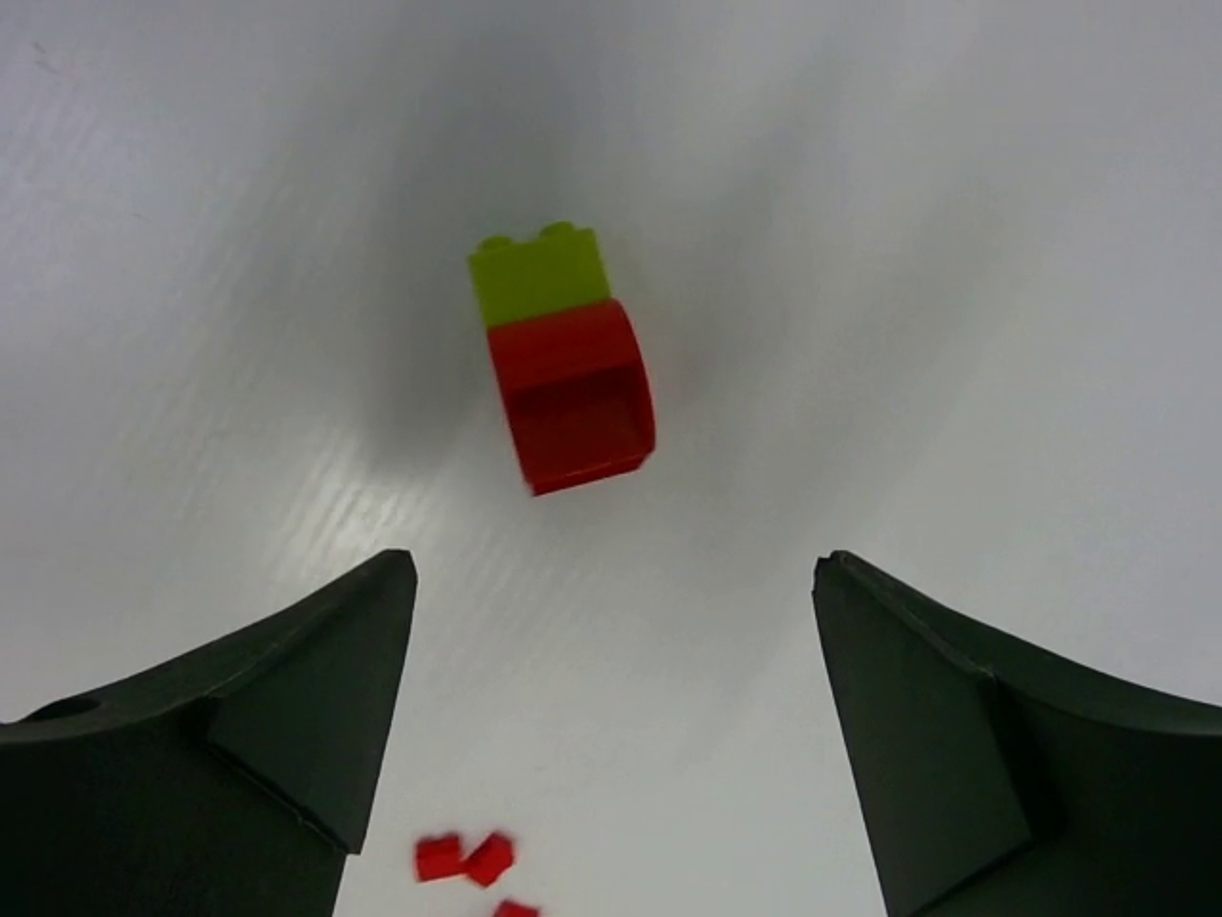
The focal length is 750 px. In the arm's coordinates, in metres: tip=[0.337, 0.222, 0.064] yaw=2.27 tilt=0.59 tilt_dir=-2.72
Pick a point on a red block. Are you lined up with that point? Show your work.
Red block: pixel (569, 367)
Going straight down, the gripper lands at: (562, 462)
Offset right in the picture ≈ -0.004 m
Offset up in the picture ≈ 0.037 m
Picture right, in the arm's axes = (cos(yaw), sin(yaw)) = (cos(2.27), sin(2.27)) = (-0.644, 0.765)
Picture up, in the arm's axes = (-sin(yaw), cos(yaw)) = (-0.765, -0.644)
Move = offset right * picture right + offset up * picture up = -0.004 * (-0.644, 0.765) + 0.037 * (-0.765, -0.644) = (-0.026, -0.027) m
Goal = tip + move = (0.337, 0.222) + (-0.026, -0.027) = (0.311, 0.195) m
Length of the move = sqrt((-0.026)^2 + (-0.027)^2) = 0.037 m
Lined up (within 0.02 m)? 0.037 >= 0.02, so no
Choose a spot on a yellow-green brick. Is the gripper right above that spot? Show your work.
Yellow-green brick: pixel (545, 276)
Going straight down, the gripper lands at: (562, 462)
Offset right in the picture ≈ -0.007 m
Offset up in the picture ≈ 0.055 m
Picture right, in the arm's axes = (cos(yaw), sin(yaw)) = (cos(2.27), sin(2.27)) = (-0.644, 0.765)
Picture up, in the arm's axes = (-sin(yaw), cos(yaw)) = (-0.765, -0.644)
Move = offset right * picture right + offset up * picture up = -0.007 * (-0.644, 0.765) + 0.055 * (-0.765, -0.644) = (-0.038, -0.041) m
Goal = tip + move = (0.337, 0.222) + (-0.038, -0.041) = (0.299, 0.181) m
Length of the move = sqrt((-0.038)^2 + (-0.041)^2) = 0.056 m
Lined up (within 0.02 m)? 0.056 >= 0.02, so no
